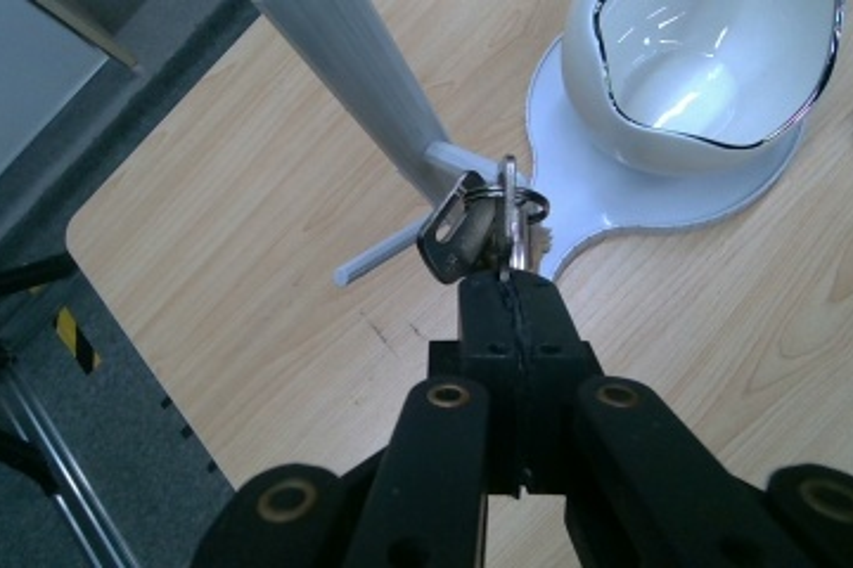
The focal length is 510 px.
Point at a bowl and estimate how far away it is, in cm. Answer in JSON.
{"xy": [695, 76], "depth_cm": 31.9}
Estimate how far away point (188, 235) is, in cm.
40.2
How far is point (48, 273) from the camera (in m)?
1.127
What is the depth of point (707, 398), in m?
0.292
